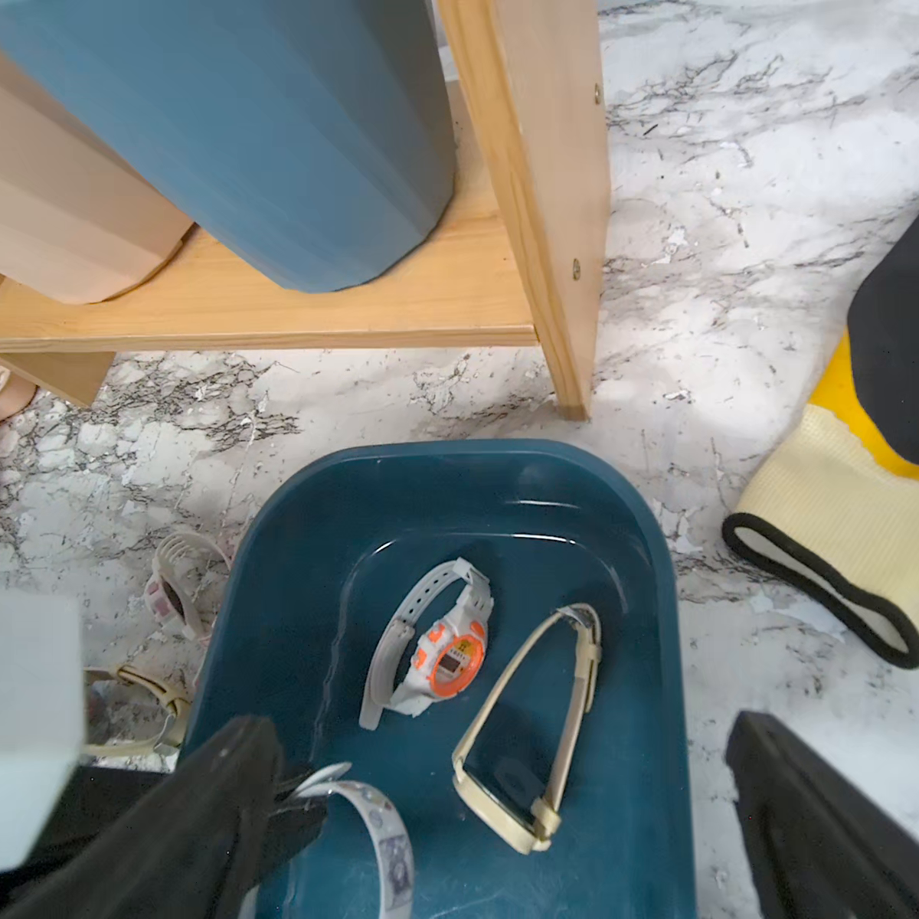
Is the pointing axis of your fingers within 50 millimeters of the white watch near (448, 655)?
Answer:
no
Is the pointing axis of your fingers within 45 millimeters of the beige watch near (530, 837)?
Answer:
no
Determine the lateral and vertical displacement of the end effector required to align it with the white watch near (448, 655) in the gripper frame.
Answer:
0.016 meters to the left / 0.068 meters down
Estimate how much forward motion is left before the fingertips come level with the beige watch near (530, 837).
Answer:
0.040 meters
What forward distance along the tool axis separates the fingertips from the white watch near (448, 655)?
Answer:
0.085 meters
